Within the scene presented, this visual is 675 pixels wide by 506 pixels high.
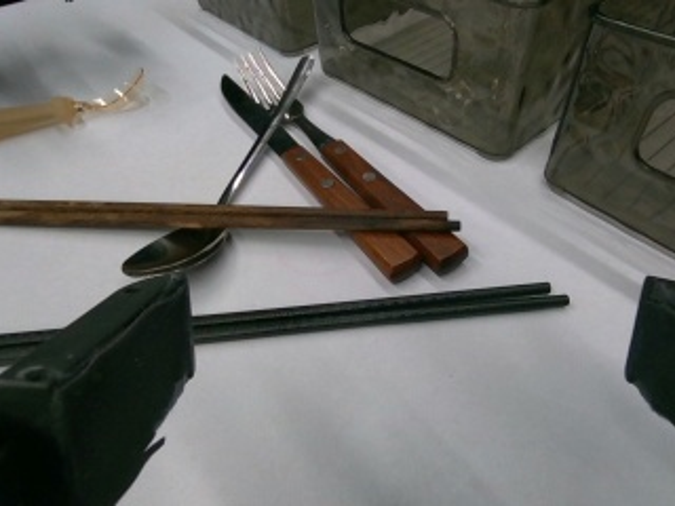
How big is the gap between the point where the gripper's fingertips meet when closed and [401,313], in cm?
6.3

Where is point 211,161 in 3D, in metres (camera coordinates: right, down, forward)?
(-0.068, -0.050, 0.255)

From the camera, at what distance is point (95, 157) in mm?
272

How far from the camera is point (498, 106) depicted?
20.9cm

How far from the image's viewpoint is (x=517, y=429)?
0.14 meters

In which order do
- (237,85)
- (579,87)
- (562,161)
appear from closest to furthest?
1. (579,87)
2. (562,161)
3. (237,85)

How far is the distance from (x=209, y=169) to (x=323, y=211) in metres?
0.09

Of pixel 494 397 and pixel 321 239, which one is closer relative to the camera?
pixel 494 397

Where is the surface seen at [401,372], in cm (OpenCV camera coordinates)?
(2.3, 4.1, 15.9)

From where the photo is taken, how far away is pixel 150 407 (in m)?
0.07

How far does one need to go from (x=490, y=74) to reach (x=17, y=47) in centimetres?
39.9

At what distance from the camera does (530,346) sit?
159 mm

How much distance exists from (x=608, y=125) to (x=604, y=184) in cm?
2.6

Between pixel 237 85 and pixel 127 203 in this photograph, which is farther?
pixel 237 85

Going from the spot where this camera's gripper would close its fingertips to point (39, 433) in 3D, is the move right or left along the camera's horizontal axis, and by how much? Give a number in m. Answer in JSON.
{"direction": "left", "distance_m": 0.050}

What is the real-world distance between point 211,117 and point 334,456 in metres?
0.22

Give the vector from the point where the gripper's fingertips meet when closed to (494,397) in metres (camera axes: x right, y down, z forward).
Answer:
(0.037, 0.041, 0.037)

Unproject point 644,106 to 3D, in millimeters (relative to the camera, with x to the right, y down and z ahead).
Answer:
(109, -52, 156)

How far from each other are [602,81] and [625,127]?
0.02 metres

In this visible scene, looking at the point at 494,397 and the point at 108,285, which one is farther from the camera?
the point at 108,285

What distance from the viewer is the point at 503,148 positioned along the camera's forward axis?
0.22 metres

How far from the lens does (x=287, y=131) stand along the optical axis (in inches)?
10.36

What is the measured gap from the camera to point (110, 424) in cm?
6.4

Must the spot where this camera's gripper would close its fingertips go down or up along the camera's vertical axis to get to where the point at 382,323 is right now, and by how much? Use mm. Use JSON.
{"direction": "down", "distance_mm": 20}

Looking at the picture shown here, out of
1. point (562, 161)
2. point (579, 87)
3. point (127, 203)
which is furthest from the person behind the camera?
point (127, 203)

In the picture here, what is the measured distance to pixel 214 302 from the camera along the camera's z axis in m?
0.19

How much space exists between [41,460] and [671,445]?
6.22 inches
